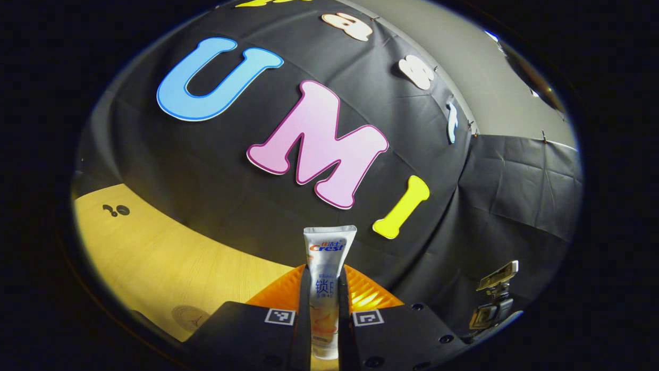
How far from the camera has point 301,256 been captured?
550mm

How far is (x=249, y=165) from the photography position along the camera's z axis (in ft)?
1.316

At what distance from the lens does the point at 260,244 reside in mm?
489

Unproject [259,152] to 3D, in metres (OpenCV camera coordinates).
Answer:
(-0.176, -0.095, 0.398)

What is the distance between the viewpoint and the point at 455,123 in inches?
26.53

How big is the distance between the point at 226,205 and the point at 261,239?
0.167m

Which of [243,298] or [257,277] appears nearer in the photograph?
[243,298]

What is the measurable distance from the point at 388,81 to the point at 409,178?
1.423ft

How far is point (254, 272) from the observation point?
1.393 feet

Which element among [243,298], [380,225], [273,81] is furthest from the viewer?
[380,225]

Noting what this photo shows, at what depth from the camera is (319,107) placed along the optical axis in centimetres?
43.5

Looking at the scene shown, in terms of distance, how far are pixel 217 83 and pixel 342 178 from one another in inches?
19.19

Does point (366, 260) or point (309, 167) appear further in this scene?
point (366, 260)

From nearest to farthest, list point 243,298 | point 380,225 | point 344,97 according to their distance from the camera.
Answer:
point 243,298 → point 344,97 → point 380,225

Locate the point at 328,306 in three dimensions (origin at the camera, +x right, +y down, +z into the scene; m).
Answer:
(0.000, 0.101, 0.095)

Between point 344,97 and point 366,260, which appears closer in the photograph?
point 344,97

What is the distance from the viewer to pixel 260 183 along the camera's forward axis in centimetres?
42.7

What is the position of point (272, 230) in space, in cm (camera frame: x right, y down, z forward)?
(-17.5, 15.7, 48.3)

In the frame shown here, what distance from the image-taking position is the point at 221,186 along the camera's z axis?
391mm

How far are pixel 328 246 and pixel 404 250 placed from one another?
0.791m

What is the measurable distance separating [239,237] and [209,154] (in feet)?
0.973

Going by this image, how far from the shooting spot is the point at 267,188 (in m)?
0.438

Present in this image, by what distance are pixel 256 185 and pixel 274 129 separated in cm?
17.3
